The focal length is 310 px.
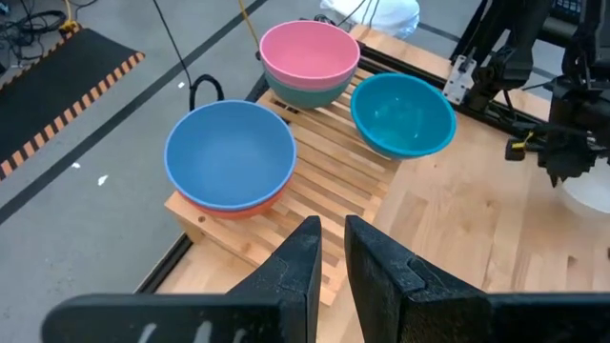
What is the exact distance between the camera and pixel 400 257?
0.230ft

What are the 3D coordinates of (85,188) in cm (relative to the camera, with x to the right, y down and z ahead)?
(-109.1, 6.6, 149.9)

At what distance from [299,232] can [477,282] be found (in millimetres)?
595

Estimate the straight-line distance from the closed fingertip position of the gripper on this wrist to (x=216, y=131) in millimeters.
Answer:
327

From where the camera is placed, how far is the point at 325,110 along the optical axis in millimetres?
516

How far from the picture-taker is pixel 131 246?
1.362m

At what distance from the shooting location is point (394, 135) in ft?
1.577

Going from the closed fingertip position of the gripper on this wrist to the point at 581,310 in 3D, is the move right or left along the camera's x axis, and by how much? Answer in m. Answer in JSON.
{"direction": "right", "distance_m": 0.021}

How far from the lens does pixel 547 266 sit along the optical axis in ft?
1.914

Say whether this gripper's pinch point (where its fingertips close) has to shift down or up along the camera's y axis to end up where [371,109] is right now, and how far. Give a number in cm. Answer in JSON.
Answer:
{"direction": "up", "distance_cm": 12.0}

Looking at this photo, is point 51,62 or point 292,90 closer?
point 292,90

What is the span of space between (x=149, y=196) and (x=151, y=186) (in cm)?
5.8

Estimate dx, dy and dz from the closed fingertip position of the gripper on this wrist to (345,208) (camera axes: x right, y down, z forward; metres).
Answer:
(0.042, 0.027, 0.318)

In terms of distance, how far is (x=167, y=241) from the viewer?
138.1 cm

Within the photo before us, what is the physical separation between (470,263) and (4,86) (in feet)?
8.168

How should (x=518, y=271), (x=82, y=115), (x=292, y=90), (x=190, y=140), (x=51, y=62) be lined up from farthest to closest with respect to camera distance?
(x=51, y=62) → (x=82, y=115) → (x=518, y=271) → (x=292, y=90) → (x=190, y=140)

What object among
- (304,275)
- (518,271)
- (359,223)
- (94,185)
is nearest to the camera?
(304,275)

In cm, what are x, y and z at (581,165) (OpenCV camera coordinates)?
(45.3, -1.6, 50.4)

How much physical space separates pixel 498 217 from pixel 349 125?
0.386m

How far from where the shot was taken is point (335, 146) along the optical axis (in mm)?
481

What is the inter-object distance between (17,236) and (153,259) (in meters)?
0.625

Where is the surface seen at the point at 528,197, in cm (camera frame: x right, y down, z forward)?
(47.7, 5.0, 65.9)

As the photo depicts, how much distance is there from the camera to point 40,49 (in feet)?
6.487

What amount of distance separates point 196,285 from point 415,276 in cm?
52.8

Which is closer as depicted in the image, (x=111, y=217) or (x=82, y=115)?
(x=111, y=217)

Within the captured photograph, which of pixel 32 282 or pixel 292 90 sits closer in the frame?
pixel 292 90

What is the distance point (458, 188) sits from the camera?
0.658 meters
